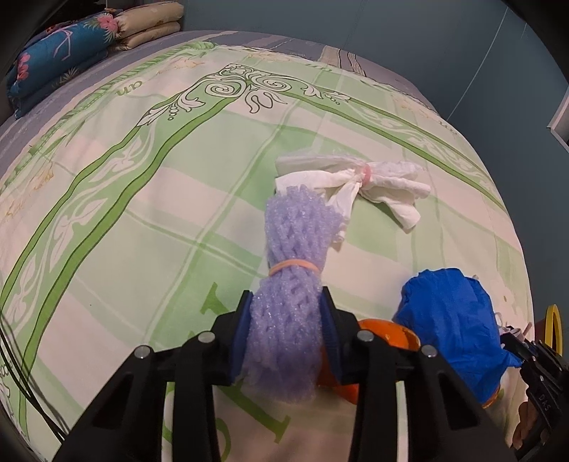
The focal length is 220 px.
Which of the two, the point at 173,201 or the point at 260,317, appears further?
the point at 173,201

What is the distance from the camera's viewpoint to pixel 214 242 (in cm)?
14.6

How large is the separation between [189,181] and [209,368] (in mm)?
152

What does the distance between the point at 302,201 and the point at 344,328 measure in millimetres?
76

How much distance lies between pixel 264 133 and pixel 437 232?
0.723 feet

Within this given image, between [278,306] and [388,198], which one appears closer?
[278,306]

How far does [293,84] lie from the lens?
1.006 feet

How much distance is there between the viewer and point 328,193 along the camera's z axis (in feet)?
0.53

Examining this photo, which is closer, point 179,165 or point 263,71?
point 179,165

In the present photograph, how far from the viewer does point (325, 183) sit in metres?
0.16

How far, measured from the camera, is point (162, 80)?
0.26 meters

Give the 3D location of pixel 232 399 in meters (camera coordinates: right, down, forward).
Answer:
(-0.029, 0.087, 0.095)

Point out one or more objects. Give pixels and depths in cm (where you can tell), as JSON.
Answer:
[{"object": "green patterned bedspread", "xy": [142, 231], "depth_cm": 13.8}, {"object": "crumpled blue bag", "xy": [452, 320], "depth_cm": 10.8}, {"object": "purple foam net", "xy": [288, 313]}, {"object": "orange peel", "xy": [391, 338]}, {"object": "tied white tissue", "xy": [359, 181], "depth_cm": 16.9}]

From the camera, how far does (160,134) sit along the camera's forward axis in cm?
19.2

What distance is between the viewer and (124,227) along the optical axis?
0.14 meters

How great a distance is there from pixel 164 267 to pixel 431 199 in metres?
0.28

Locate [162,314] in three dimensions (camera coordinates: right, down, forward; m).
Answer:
(-0.074, 0.044, 0.113)

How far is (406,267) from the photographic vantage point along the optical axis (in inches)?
6.61
